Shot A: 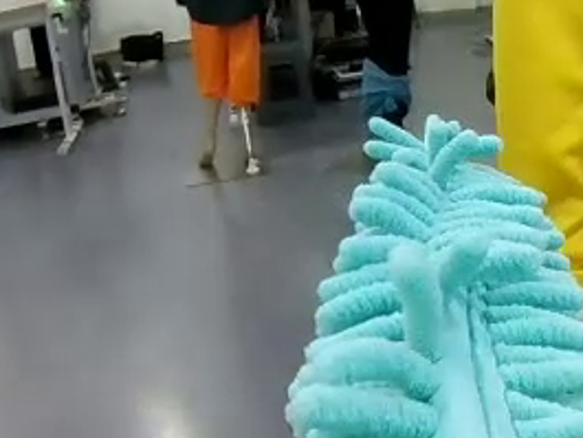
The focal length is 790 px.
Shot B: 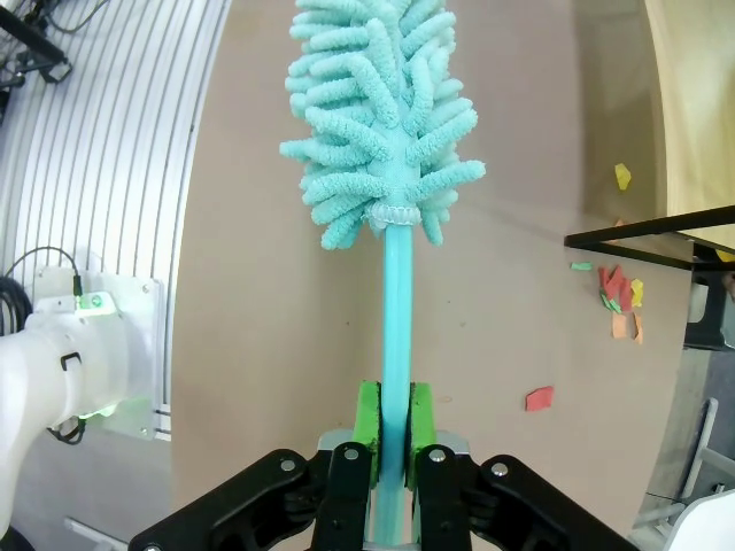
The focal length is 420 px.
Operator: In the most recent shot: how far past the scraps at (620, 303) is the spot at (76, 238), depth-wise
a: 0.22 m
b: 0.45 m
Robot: a: 0.22 m
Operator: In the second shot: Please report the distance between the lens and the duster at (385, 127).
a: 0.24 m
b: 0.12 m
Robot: b: 0.12 m
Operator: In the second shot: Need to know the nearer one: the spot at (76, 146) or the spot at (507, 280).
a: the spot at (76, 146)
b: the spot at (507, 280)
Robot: b: the spot at (507, 280)
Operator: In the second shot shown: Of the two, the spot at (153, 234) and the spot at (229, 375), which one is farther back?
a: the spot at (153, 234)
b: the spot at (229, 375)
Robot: a: the spot at (153, 234)
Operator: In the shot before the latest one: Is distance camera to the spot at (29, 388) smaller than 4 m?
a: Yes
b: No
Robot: a: Yes
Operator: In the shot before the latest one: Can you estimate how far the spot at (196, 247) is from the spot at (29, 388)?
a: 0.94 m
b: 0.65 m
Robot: a: 0.94 m
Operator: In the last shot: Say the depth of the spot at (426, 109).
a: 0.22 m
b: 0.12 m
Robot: b: 0.12 m
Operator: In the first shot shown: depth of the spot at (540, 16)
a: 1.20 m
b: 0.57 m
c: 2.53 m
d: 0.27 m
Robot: b: 0.57 m
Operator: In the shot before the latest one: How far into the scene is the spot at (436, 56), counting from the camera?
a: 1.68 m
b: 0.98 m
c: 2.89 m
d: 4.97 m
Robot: d: 4.97 m
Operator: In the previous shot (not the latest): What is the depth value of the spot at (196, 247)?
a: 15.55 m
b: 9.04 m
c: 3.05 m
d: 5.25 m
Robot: c: 3.05 m
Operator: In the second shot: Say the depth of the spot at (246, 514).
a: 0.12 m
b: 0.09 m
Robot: b: 0.09 m
